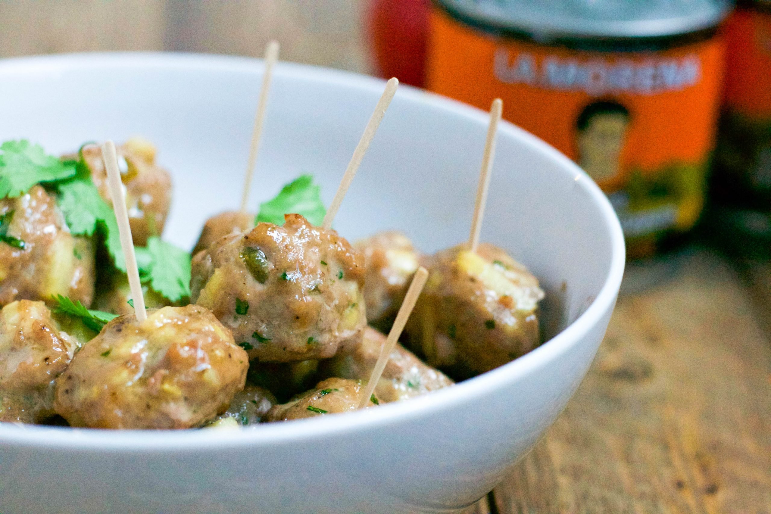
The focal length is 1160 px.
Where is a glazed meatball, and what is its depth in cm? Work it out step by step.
Position in the image: (153, 373)
Endpoints: (55, 394), (244, 351)
Apparent size = sqrt((244 - 55)^2 + (394 - 351)^2) = 194 px
Physical size ≈ 3.7 cm
Depth = focal length * physical size / apparent size = 1160 * 3.7 / 194 = 22.1 cm
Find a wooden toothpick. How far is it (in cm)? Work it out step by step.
Position in the image: (123, 227)
Endpoints: (108, 141), (142, 320)
Apparent size = sqrt((142 - 108)^2 + (320 - 141)^2) = 182 px
Physical size ≈ 3.5 cm
Depth = focal length * physical size / apparent size = 1160 * 3.5 / 182 = 22.3 cm
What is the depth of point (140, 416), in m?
0.218
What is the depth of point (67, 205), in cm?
27.1
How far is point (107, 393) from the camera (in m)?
0.219
